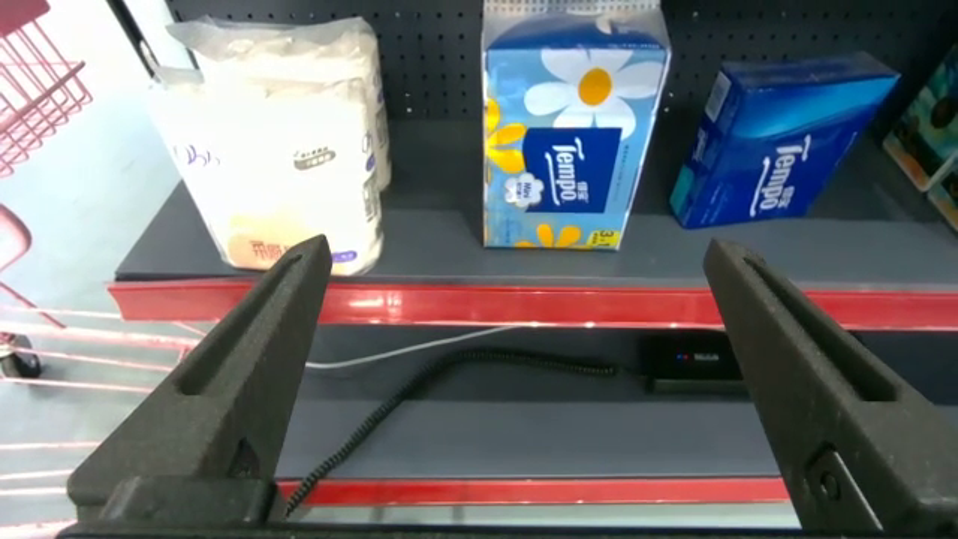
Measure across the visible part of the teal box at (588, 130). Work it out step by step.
True size ≈ 13.0 cm
Edges: (485, 130), (651, 130)
Apparent size = 651 - 485 = 166 px
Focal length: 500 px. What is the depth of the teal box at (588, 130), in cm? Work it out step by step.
Distance from the camera = focal length × true size / apparent size = 500 × 13.0 / 166 = 39.2 cm
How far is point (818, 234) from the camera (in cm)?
51.2
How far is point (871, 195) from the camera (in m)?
0.56
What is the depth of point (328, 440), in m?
0.77
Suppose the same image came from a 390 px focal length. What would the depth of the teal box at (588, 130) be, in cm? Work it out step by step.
Distance from the camera = focal length × true size / apparent size = 390 × 13.0 / 166 = 30.5 cm
